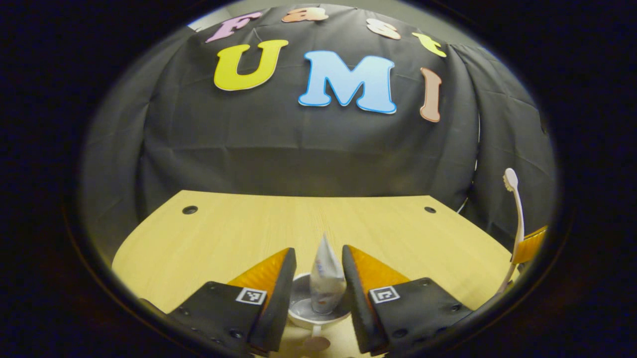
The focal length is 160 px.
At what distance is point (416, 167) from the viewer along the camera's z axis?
61.6cm

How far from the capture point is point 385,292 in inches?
2.40

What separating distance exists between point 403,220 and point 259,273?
49.8 centimetres

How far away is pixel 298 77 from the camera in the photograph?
0.427 metres

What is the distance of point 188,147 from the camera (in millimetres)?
465

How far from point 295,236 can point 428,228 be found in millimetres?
416

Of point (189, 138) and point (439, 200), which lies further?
point (439, 200)

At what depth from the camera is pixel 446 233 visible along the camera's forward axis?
37.5cm

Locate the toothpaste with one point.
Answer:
[326,278]

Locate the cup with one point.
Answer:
(318, 311)

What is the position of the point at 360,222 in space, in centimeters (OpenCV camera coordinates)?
(12.6, 13.2, 45.2)

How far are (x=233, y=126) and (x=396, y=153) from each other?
634mm

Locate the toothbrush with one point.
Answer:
[520, 222]

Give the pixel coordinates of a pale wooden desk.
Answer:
[239, 233]

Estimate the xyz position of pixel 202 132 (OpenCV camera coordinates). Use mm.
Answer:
(-438, -220, 456)

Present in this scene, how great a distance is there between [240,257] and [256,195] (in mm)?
337

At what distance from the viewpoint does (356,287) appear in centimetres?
7.7

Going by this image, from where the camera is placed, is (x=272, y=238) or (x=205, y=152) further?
(x=205, y=152)

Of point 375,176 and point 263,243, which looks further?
point 375,176

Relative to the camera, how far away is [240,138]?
496mm

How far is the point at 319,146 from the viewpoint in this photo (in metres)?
0.545
